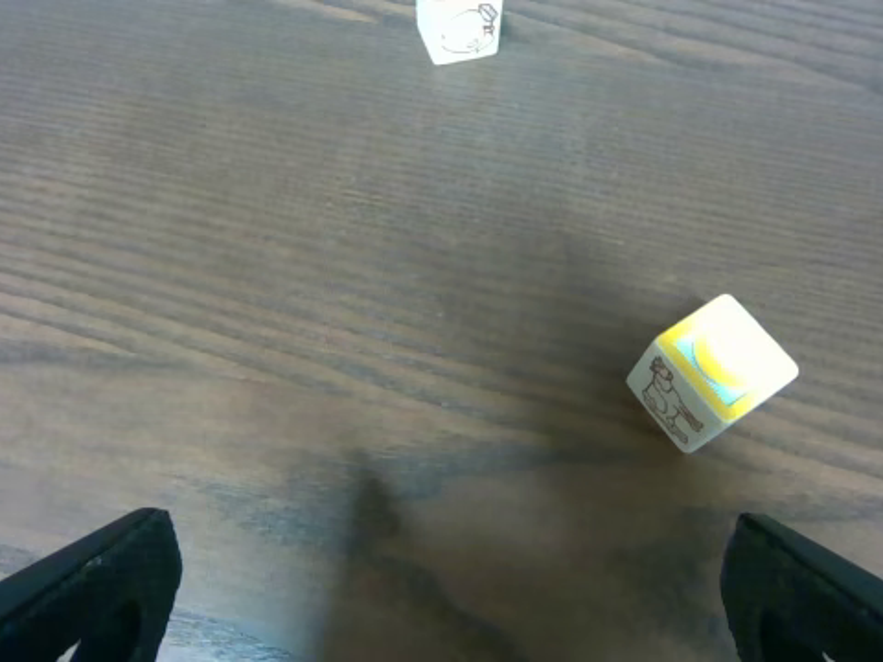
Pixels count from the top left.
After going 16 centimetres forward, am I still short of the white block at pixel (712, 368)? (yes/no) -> No
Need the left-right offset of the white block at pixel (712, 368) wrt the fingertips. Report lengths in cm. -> right: 7.4
